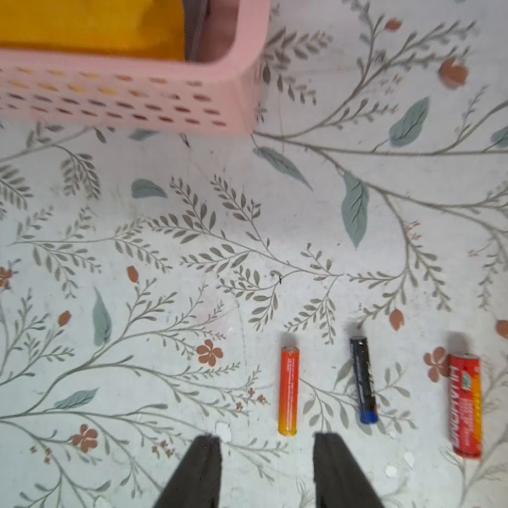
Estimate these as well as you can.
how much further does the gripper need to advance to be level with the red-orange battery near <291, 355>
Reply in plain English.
0.087 m ahead.
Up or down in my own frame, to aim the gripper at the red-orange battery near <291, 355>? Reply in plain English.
Move the gripper down.
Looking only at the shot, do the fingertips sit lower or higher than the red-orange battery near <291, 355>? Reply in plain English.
In the shot, the fingertips appear lower than the red-orange battery near <291, 355>.
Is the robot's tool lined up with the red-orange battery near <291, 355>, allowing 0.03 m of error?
no
